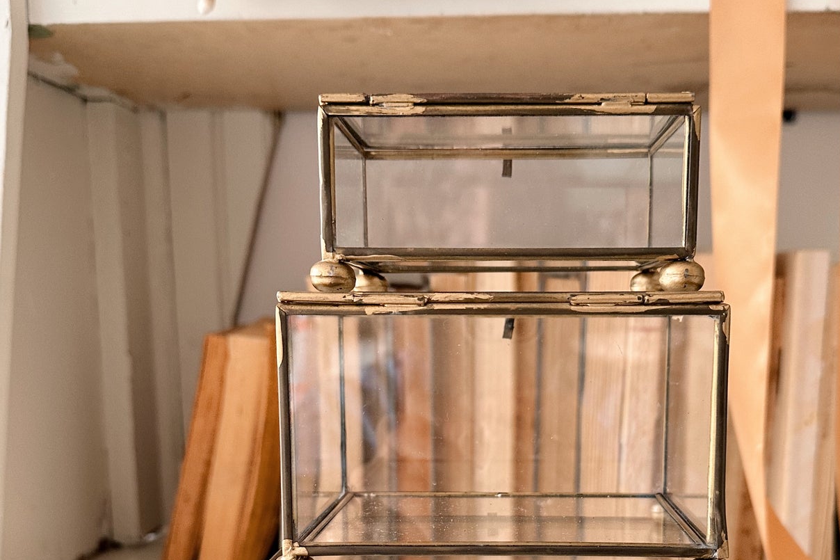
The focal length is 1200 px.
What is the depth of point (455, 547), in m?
0.372
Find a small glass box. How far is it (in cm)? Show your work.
Position in the image: (507, 180)
Edges: (321, 180), (695, 180)
Span in pixels = 695 - 321 = 374 px
Real span: about 12.5 cm
Depth = focal length * real span / span in pixels = 1200 * 12.5 / 374 = 40.1 cm
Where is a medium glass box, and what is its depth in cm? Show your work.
Position in the image: (504, 425)
Edges: (282, 421), (722, 429)
Span in pixels = sqrt((722 - 282)^2 + (429 - 421)^2) = 440 px
Real span: about 14.8 cm
Depth = focal length * real span / span in pixels = 1200 * 14.8 / 440 = 40.4 cm
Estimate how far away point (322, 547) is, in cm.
38.0
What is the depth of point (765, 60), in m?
0.569
